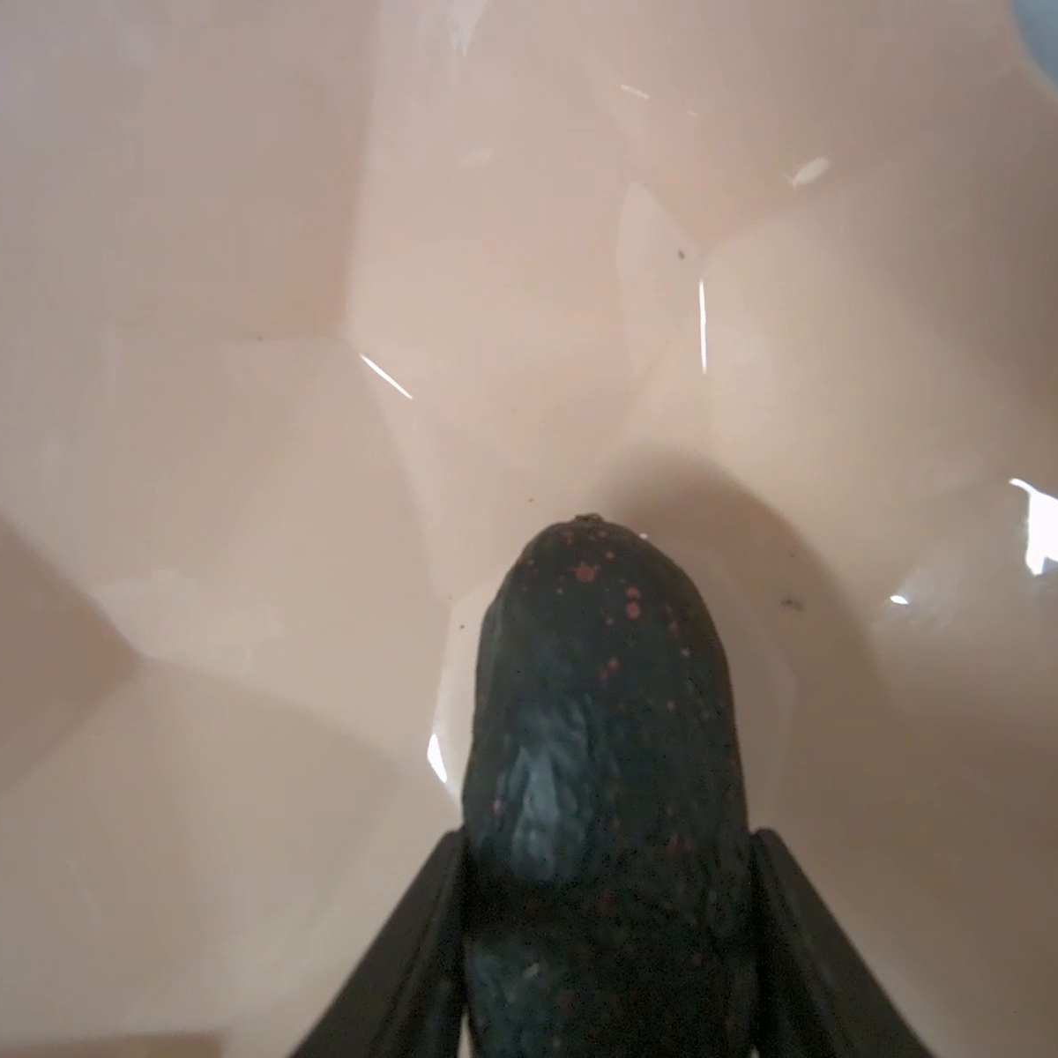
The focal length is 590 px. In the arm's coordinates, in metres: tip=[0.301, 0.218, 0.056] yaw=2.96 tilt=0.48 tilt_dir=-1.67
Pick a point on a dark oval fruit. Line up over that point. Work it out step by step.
Dark oval fruit: at (608, 905)
Spot straight below the gripper: (604, 858)
Error right in the image ~ 0.002 m
Error up in the image ~ 0.007 m (measured in the arm's xy plane; from this camera angle, the point appears below the landing spot)
Image right, in the arm's axes = (cos(yaw), sin(yaw)) = (cos(2.96), sin(2.96)) = (-0.984, 0.181)
Image up, in the arm's axes = (-sin(yaw), cos(yaw)) = (-0.181, -0.984)
Move = error right * image right + error up * image up = 0.002 * (-0.984, 0.181) + 0.007 * (-0.181, -0.984) = (-0.003, -0.007) m
Goal = tip + move = (0.301, 0.218) + (-0.003, -0.007) = (0.298, 0.211) m
Distance to move = sqrt((-0.003)**2 + (-0.007)**2) = 0.008 m
Lined up already (within 0.02 m)? 0.008 < 0.02, so yes
